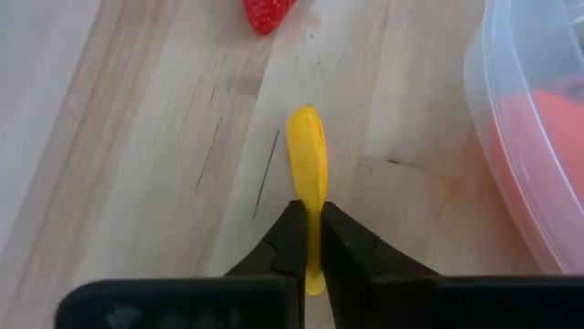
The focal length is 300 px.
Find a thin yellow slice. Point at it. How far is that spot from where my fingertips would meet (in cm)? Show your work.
Where the fingertips would meet: at (319, 213), depth ~ 10.9 cm
Thin yellow slice: at (307, 145), depth ~ 10.5 cm
Ahead = object depth - fingertip depth = 10.5 - 10.9 = -0.4 cm
Right of the fingertips ~ -0.5 cm
Down from the fingertips ~ -2.5 cm
Straight-line distance = sqrt(ahead**2 + right**2 + down**2) = sqrt((-0.4)**2 + (-0.5)**2 + (-2.5)**2) = 2.6 cm
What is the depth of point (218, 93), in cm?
11.5
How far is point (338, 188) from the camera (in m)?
0.110
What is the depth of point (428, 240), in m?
0.108
